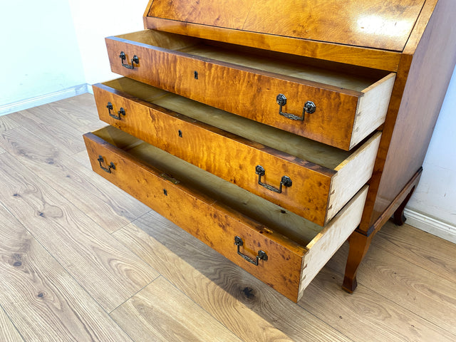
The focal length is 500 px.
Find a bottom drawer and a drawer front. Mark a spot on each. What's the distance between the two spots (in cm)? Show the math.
Bottom drawer: at (223, 211), depth: about 143.4 cm
Drawer front: at (241, 157), depth: about 139.3 cm
Offset across the image: about 16.5 cm
Depth offset = 143.4 - 139.3 = 4.1 cm
Straight-line distance = sqrt(offset across the image^2 + depth offset^2) = sqrt(16.5^2 + 4.1^2) = 17.0 cm
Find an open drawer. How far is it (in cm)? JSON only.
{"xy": [258, 85], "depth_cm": 134.5}
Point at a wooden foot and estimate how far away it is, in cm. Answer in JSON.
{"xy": [355, 258], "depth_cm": 162.2}
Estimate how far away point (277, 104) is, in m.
1.327
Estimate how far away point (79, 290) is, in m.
1.702
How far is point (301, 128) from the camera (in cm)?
131.2
